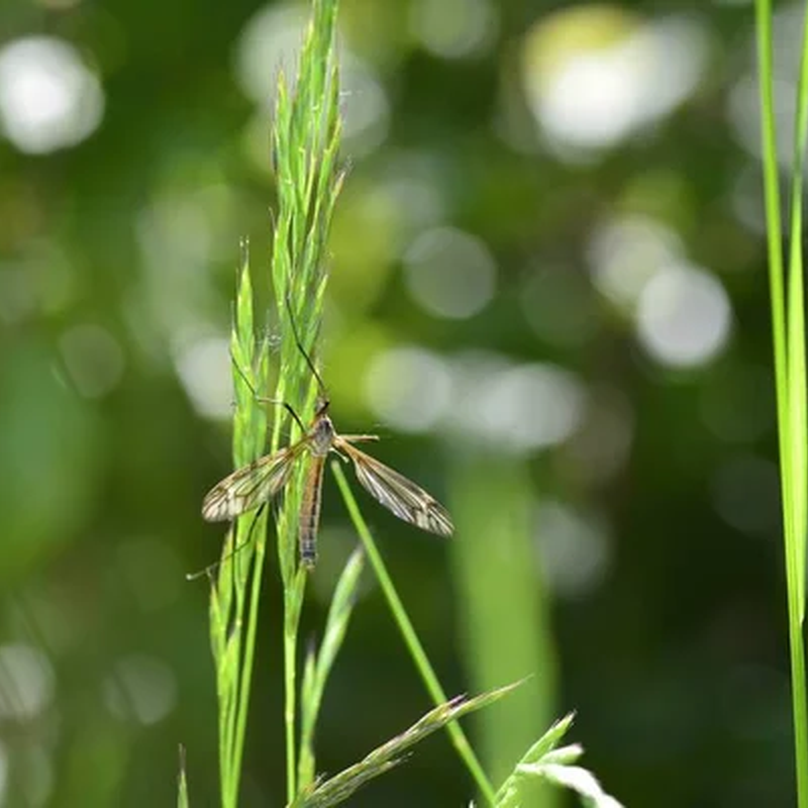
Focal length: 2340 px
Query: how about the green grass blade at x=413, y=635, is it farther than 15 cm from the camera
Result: Yes.
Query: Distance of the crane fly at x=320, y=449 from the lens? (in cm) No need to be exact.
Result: Around 35 cm.
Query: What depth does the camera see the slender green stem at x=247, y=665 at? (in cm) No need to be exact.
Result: Around 32 cm.
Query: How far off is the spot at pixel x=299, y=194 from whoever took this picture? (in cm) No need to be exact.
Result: Around 32 cm.
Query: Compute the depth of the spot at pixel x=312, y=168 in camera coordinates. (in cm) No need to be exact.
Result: Around 32 cm.
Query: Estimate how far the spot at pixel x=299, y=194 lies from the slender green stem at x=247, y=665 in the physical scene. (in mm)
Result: Around 65 mm.
